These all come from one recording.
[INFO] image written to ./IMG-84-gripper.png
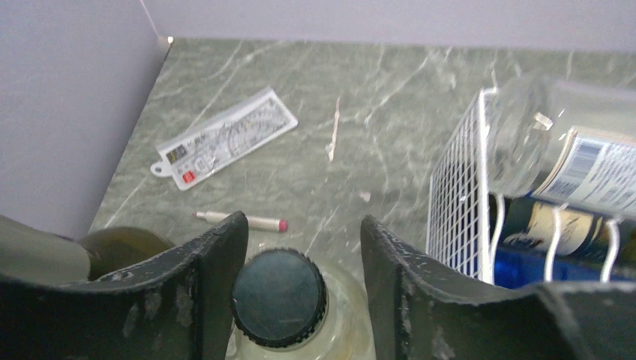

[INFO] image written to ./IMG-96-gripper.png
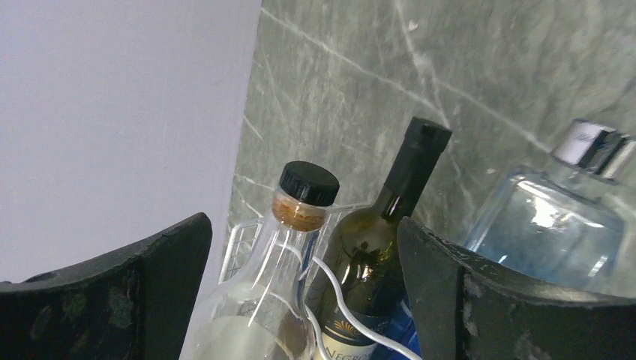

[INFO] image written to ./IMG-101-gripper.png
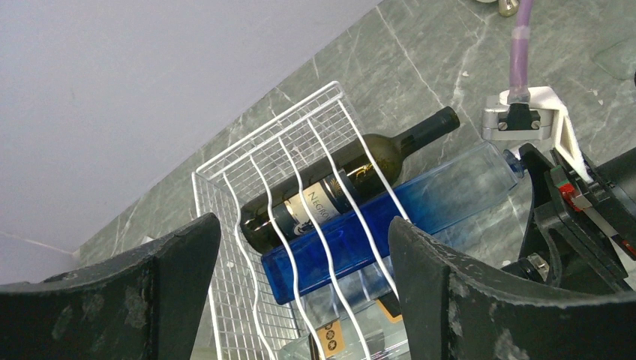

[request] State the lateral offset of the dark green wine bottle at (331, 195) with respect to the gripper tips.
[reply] Something like 2.1 cm right.
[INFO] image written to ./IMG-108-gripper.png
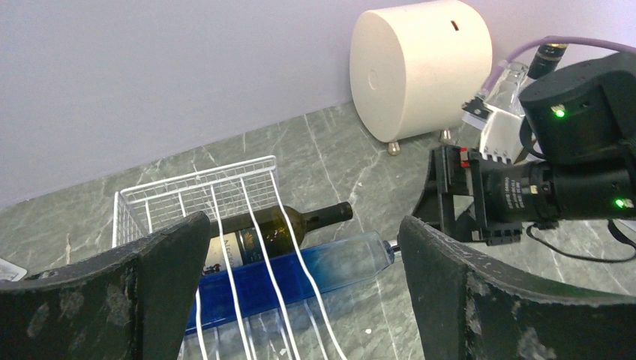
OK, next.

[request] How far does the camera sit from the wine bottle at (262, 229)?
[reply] 43.8 cm from the camera.
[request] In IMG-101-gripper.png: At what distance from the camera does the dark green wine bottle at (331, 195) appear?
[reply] The camera is 38.1 cm from the dark green wine bottle at (331, 195).
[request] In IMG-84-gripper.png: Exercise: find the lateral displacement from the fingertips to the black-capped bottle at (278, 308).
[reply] Probably 0.6 cm left.
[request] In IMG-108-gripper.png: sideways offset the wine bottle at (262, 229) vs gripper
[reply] 6.9 cm left or so.
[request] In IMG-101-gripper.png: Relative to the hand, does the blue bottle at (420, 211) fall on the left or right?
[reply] Right, judging by the image.
